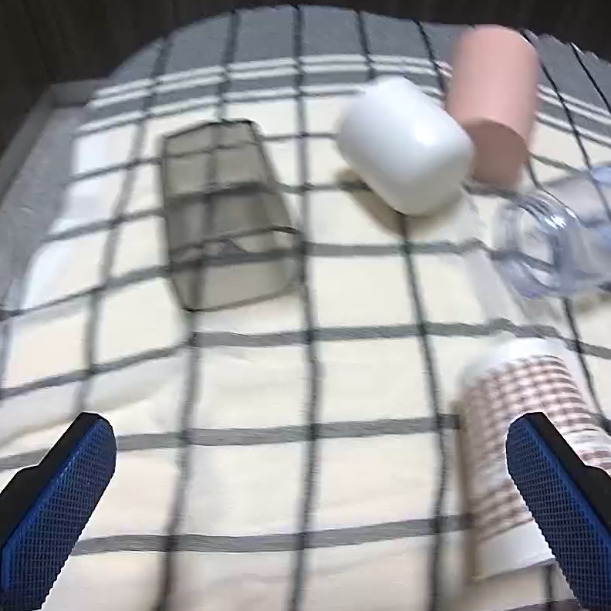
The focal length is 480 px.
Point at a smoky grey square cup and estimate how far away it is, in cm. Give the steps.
Position in the image: (224, 214)
Edges: (211, 122), (242, 306)
Size in pixels = sqrt((242 - 211)^2 + (306 - 122)^2) = 187 px
Actual size ≈ 10.4 cm
Distance = focal length * actual size / size in pixels = 480 * 10.4 / 187 = 26.7 cm
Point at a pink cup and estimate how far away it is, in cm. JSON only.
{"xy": [494, 99], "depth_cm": 27.6}
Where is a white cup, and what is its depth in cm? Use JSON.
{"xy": [406, 145], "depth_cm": 25.0}
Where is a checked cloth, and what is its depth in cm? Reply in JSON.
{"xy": [317, 376], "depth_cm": 23.2}
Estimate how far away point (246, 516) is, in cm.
19.2
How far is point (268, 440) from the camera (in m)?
0.213
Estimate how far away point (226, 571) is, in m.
0.177
